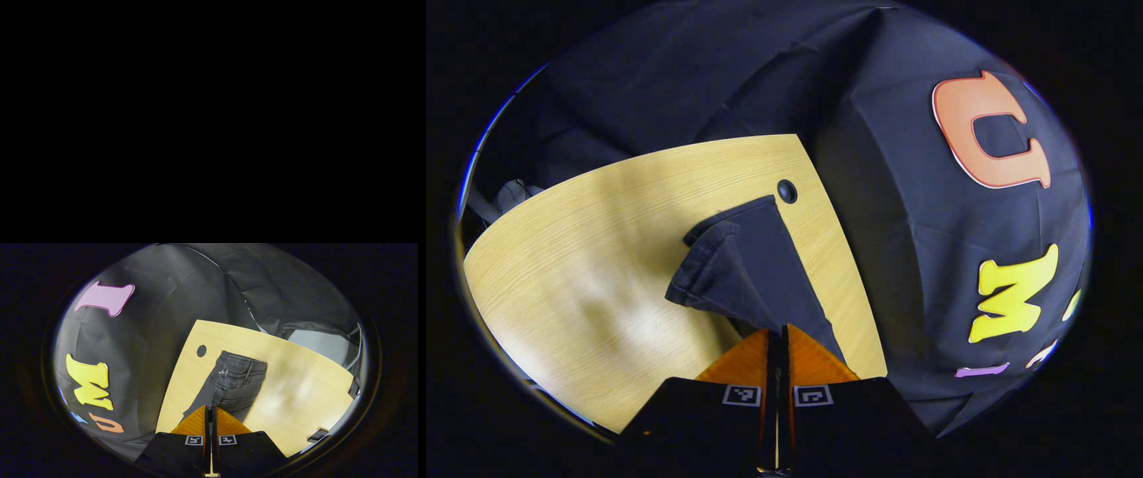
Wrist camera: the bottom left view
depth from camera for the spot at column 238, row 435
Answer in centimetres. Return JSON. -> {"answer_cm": 6.2}
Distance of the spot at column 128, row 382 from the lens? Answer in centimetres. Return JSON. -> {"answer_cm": 38.9}
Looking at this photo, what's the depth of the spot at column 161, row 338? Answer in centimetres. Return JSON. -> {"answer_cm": 44.7}
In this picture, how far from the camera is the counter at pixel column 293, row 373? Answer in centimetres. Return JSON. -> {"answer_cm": 19.3}
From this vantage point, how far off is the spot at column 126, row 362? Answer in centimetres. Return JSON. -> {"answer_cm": 35.7}
